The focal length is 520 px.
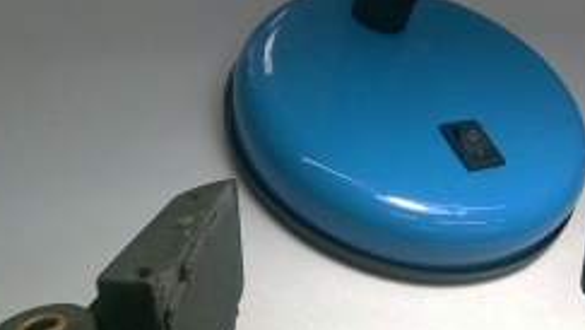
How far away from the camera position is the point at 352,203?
158 mm

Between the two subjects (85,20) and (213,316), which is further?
(85,20)

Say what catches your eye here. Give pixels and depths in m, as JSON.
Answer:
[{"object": "small black rocker switch", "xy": [473, 143], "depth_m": 0.172}]

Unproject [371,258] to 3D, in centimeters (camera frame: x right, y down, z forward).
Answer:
(2.5, 3.0, 16.2)

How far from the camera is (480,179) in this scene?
16.4cm

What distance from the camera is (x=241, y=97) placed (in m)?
0.184

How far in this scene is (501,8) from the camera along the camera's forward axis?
0.938ft

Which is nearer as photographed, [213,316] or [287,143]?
[213,316]

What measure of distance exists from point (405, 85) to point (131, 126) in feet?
0.324

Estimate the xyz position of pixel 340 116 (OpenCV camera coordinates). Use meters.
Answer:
(0.016, -0.016, 0.176)

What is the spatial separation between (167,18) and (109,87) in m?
0.049

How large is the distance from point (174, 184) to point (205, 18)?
0.310 ft

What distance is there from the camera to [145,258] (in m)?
0.071

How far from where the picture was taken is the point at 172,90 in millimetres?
209

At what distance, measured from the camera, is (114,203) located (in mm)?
172

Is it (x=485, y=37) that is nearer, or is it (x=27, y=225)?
(x=27, y=225)

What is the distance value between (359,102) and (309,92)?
0.018m

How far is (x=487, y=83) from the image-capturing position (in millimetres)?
196
